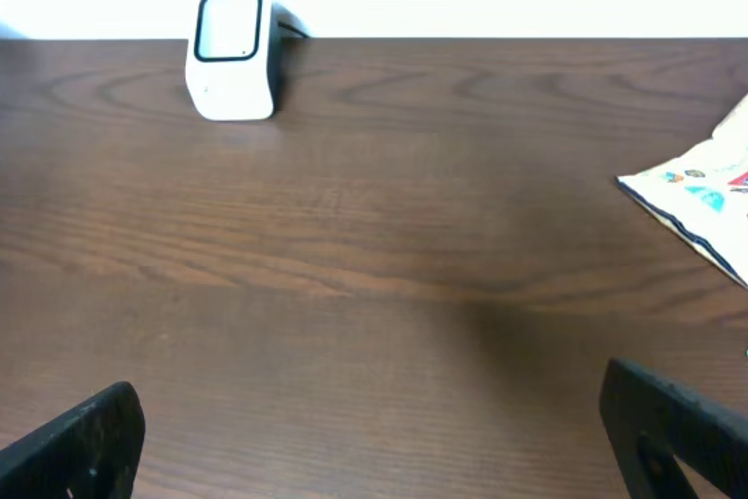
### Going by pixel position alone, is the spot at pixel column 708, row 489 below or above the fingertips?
The spot at pixel column 708, row 489 appears below the fingertips in the photo.

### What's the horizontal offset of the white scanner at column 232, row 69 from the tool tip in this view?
5.2 in left, more or less.

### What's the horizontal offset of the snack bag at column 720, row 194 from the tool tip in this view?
11.1 in right, more or less.

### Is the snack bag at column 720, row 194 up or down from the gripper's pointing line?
The gripper should go down.

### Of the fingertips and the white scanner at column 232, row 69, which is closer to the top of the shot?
The white scanner at column 232, row 69 is closer to the top edge than the fingertips.

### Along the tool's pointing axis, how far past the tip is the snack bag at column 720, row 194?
It's 10.5 in.

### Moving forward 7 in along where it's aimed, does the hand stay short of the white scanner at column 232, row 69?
Yes

